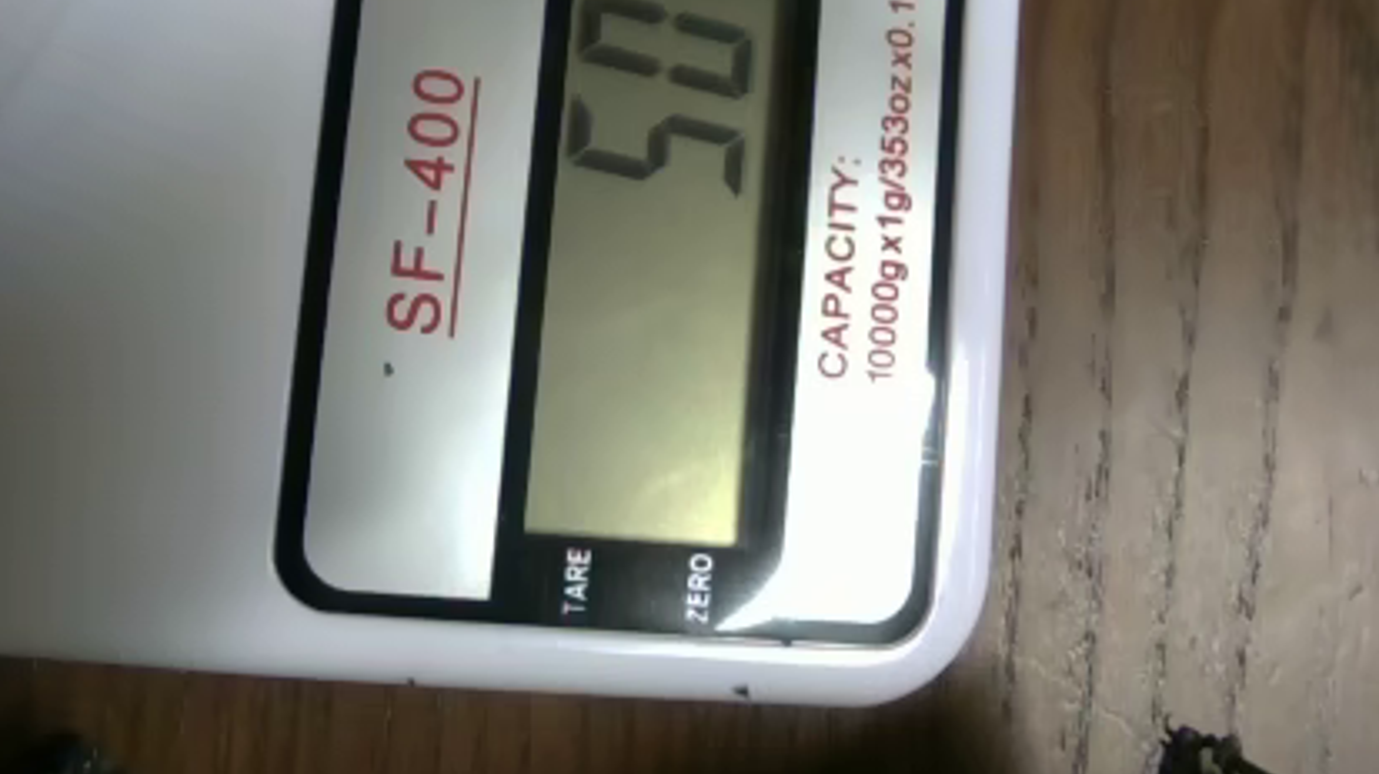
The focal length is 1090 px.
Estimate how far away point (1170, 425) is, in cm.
11.7
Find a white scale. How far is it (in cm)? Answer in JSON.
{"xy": [292, 231], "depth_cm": 9.0}
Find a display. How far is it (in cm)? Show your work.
Location: (679, 25)
Opposite edges: (552, 238), (758, 258)
Span in the image = sqrt((758 - 552)^2 + (258 - 238)^2) = 207 px
Physical span: about 1.8 cm
Depth = focal length * physical span / span in the image = 1090 * 1.8 / 207 = 9.5 cm
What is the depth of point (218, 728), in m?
0.107
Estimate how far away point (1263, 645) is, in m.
0.116
